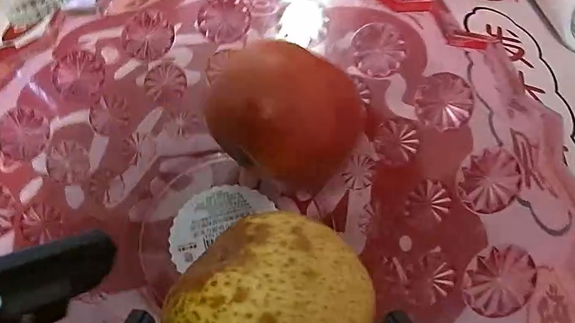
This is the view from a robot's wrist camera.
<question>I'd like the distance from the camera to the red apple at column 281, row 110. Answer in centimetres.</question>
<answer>Roughly 12.9 cm.</answer>
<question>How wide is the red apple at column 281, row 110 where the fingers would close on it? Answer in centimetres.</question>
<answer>It's about 6.3 cm across.</answer>
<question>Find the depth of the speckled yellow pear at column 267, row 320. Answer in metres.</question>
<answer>Depth: 0.092 m.</answer>
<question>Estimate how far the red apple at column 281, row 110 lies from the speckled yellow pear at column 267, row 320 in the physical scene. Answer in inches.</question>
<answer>That's roughly 2.9 in.</answer>
